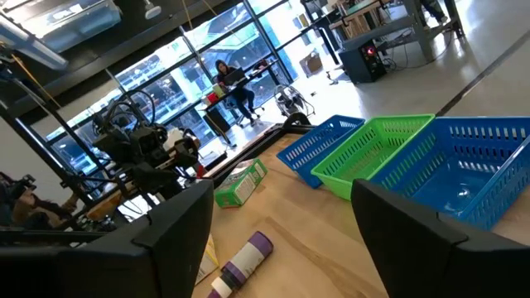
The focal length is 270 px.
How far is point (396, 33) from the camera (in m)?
3.25
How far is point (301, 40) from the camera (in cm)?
427.0
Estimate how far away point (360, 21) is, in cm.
340.8
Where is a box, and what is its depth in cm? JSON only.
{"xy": [242, 182], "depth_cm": 57.8}
